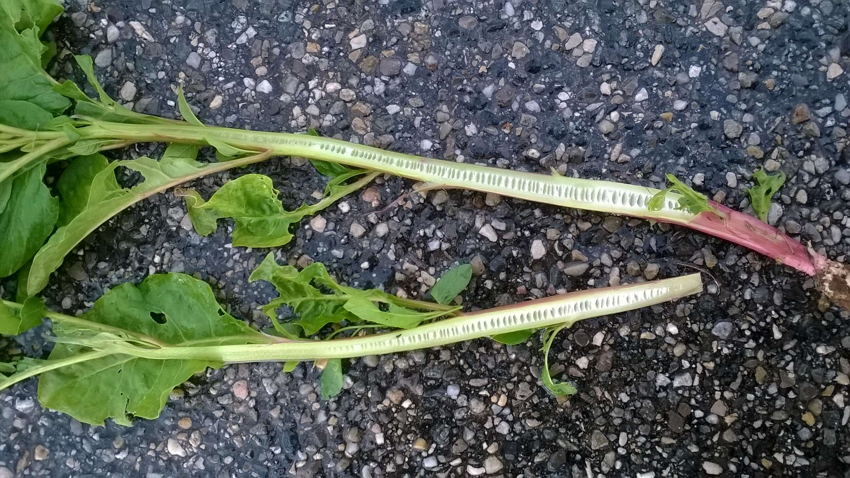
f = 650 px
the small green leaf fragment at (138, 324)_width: 7 cm.
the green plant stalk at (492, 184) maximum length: 42 cm.
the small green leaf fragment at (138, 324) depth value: 37 cm.
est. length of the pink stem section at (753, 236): 7 cm.
